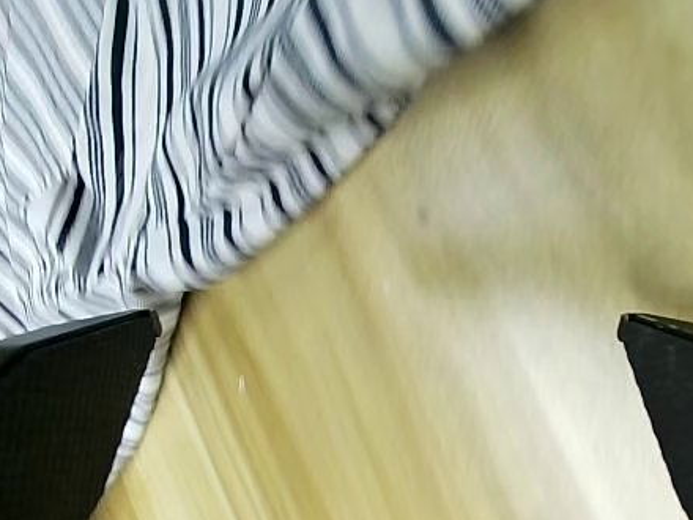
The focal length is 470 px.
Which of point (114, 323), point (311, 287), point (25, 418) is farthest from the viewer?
point (311, 287)

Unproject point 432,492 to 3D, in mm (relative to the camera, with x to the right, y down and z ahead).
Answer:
(26, 72, 140)

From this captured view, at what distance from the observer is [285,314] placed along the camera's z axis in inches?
6.64

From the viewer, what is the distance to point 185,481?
0.225 meters

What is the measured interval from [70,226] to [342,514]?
17.2 cm

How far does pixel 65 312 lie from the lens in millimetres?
244

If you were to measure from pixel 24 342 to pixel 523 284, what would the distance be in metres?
0.098

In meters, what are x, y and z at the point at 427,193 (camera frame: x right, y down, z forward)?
(0.022, -0.018, 0.127)

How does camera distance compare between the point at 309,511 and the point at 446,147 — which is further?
the point at 309,511

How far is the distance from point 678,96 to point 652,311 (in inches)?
1.69

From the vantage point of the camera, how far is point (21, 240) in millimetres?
264

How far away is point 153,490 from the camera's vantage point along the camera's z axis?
0.791ft

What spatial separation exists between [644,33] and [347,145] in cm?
7.5

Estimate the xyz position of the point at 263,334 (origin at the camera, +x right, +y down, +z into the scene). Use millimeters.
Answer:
(-30, 28, 177)

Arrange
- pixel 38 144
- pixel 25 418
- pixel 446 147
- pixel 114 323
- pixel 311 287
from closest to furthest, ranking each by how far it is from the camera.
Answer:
pixel 25 418, pixel 114 323, pixel 446 147, pixel 311 287, pixel 38 144

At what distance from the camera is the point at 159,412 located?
227 millimetres

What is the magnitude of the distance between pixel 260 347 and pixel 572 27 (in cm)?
13.9

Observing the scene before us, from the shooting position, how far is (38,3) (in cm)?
22.6

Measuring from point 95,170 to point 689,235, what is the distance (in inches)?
8.41

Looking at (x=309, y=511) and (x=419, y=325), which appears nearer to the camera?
(x=419, y=325)

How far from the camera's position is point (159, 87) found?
0.597ft

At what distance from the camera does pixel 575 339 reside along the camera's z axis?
10.6 cm

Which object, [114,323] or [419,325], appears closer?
[114,323]
